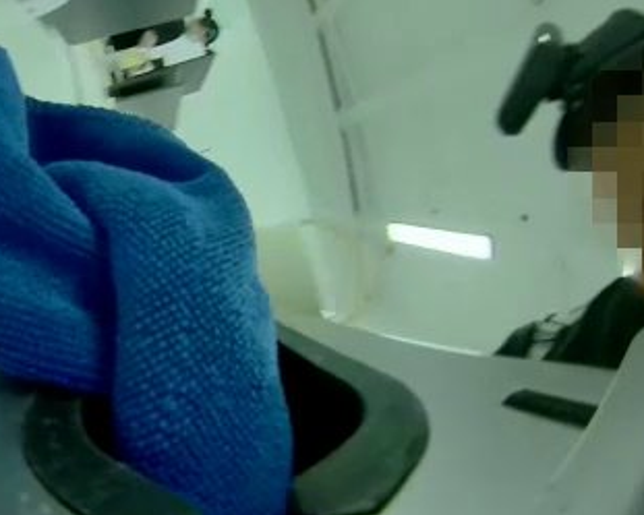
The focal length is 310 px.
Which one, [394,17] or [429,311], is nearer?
[394,17]

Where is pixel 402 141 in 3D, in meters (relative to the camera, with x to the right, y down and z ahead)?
(0.897, -1.162, 3.255)

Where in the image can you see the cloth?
(90, 251)

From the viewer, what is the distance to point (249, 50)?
2979 mm

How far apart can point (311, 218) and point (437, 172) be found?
162.0cm

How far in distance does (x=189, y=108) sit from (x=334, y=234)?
8.145ft

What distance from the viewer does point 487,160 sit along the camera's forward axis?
2555 mm

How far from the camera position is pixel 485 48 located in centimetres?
205.4

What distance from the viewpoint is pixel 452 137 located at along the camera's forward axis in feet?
8.952

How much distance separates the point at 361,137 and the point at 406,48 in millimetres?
1298

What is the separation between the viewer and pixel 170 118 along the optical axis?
1052 mm

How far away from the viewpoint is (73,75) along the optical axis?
0.351m

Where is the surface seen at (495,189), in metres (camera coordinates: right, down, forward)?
(1.469, -0.482, 2.615)

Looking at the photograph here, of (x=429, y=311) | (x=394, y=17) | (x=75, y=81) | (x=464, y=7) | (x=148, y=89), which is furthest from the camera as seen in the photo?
(x=429, y=311)

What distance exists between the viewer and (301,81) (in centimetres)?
346.7

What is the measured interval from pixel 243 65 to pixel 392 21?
1.683 meters

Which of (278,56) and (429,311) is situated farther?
(429,311)

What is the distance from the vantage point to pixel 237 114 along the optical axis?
10.214 feet
